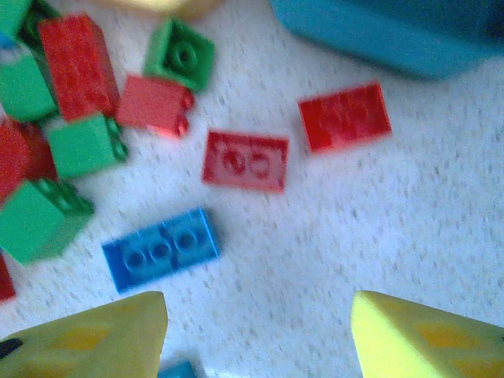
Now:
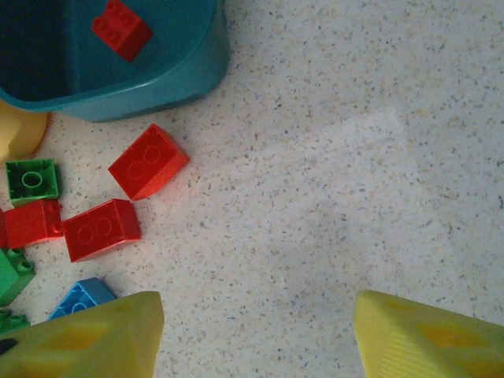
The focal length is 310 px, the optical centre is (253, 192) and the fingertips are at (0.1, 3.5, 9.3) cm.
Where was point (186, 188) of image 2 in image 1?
[354, 166]
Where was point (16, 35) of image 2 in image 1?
out of view
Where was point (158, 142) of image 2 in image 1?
[372, 105]
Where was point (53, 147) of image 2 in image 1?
[214, 29]
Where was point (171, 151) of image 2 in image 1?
[383, 124]
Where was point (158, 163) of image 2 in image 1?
[360, 129]
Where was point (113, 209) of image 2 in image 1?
[278, 149]
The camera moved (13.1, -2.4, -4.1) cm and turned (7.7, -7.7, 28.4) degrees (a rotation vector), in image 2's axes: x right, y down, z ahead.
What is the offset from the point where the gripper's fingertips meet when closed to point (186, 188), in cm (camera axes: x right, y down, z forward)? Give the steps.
Same point in image 1: (354, 166)
Lens distortion: small
Corrected for the turn = (354, 166) rotated by (-7.7, 7.7, -28.4) degrees = (383, 149)
Parallax in x = 383 − 186 = 197 px
Pixels from centre = 383 − 253 = 130 px
Depth = (focal length × move right − pixels from centre × move ahead) ÷ parallax = (310 × 13.1 − 130 × (-4.1)) ÷ 197 = (4061 − (-533)) ÷ 197 = 4594 ÷ 197 = 23.3 cm
Right of the camera = (x − centre x) × depth ÷ focal length = (186 − 253) × 23.3 ÷ 310 = -5.0 cm
Down from the camera = (y − centre y) × depth ÷ focal length = (188 − 192) × 23.3 ÷ 310 = -0.3 cm
From the fingertips = (right, down, depth) − fingertips = (-5.0, -0.3, 23.3) − (0.1, 3.5, 9.3) = (-5.1, -3.8, 14.0) cm
Is that point where the fingertips would close? no
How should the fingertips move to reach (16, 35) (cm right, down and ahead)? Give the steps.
Same point in image 1: out of view, so can't triangulate
Estimated depth ≈ 22.0 cm
Right of the camera ≈ -17.1 cm
Down from the camera ≈ -11.3 cm
From the fingertips = (right, down, depth) − fingertips = (-17.1, -11.3, 22.0) − (0.1, 3.5, 9.3) = (-17.2, -14.8, 12.7) cm
Is that point where the fingertips would close? no
